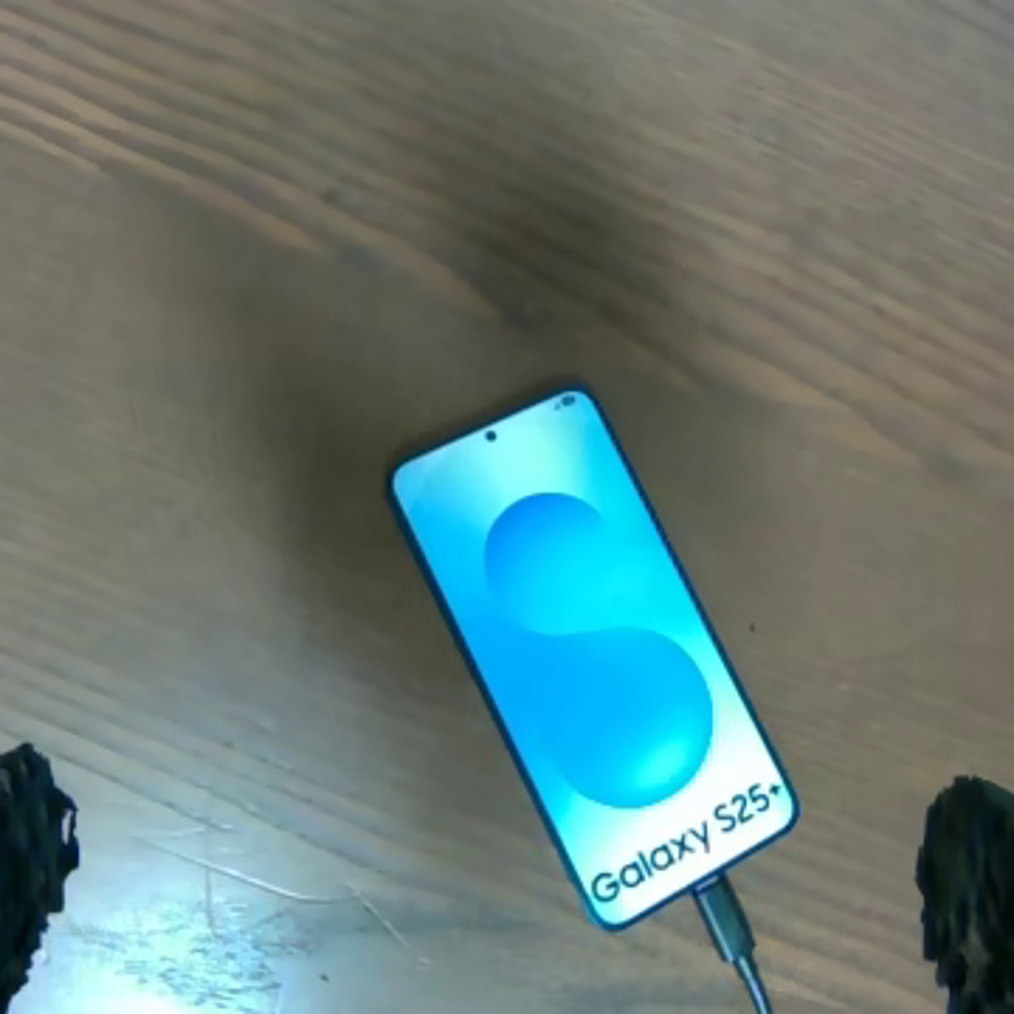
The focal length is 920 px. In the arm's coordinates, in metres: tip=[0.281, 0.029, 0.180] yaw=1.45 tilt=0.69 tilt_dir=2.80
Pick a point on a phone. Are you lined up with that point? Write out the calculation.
Phone: at (652, 773)
Spot straight below the gripper: (377, 750)
Offset right in the image ≈ 0.083 m
Offset up in the image ≈ -0.006 m
Image right, in the arm's axes = (cos(yaw), sin(yaw)) = (cos(1.45), sin(1.45)) = (0.121, 0.993)
Image up, in the arm's axes = (-sin(yaw), cos(yaw)) = (-0.993, 0.121)
Move = offset right * image right + offset up * image up = 0.083 * (0.121, 0.993) + (-0.006) * (-0.993, 0.121) = (0.016, 0.082) m
Goal = tip + move = (0.281, 0.029) + (0.016, 0.082) = (0.297, 0.111) m
Distance to move = sqrt(0.016^2 + 0.082^2) = 0.084 m
Lined up (within 0.02 m)? 0.084 >= 0.02, so no
